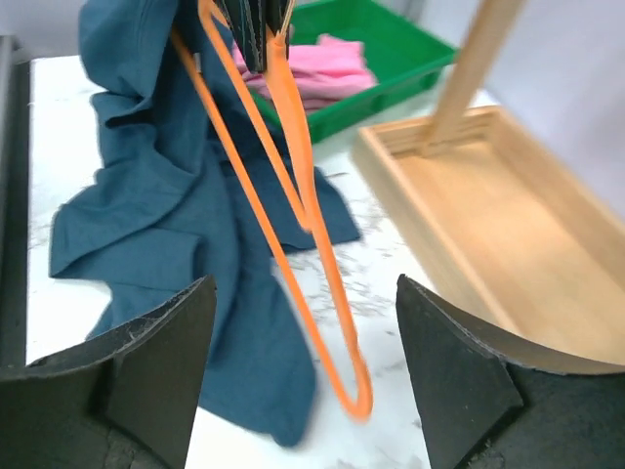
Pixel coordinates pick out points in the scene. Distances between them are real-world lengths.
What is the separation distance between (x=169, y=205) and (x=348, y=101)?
0.905 feet

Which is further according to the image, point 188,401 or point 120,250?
point 120,250

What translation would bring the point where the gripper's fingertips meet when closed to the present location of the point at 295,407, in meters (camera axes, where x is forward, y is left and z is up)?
(0.166, 0.011, -0.122)

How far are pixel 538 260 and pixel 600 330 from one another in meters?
0.095

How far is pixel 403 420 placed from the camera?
332mm

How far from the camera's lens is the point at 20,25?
1.917ft

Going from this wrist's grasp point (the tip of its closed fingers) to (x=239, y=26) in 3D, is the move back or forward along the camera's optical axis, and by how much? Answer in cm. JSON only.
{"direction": "forward", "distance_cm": 2.3}

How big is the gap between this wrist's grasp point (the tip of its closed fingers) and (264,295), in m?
0.225

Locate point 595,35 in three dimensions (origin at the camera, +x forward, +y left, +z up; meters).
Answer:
(0.502, -0.377, 0.265)

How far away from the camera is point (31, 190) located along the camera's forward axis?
426 millimetres

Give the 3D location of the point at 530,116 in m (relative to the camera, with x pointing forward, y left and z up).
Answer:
(0.614, -0.357, 0.192)

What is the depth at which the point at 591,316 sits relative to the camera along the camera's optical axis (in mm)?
416

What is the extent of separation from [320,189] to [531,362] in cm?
41.3

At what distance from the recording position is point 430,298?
118mm

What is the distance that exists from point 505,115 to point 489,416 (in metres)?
0.570

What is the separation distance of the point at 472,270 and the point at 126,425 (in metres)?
0.355

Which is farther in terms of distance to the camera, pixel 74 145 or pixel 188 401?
pixel 74 145

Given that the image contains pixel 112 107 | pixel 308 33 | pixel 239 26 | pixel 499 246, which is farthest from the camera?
pixel 308 33

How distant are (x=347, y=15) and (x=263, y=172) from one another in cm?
43.5

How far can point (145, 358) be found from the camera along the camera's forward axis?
0.086m

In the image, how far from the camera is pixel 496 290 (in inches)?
16.52

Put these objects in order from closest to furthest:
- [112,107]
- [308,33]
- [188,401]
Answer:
[188,401], [112,107], [308,33]

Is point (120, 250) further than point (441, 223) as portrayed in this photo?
No

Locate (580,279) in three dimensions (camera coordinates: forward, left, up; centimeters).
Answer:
(44.4, -31.7, -5.2)

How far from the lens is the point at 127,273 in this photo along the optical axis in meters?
0.334

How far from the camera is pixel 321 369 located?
1.148 feet

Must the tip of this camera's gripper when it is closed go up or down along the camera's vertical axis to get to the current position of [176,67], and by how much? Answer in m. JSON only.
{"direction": "up", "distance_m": 0.153}
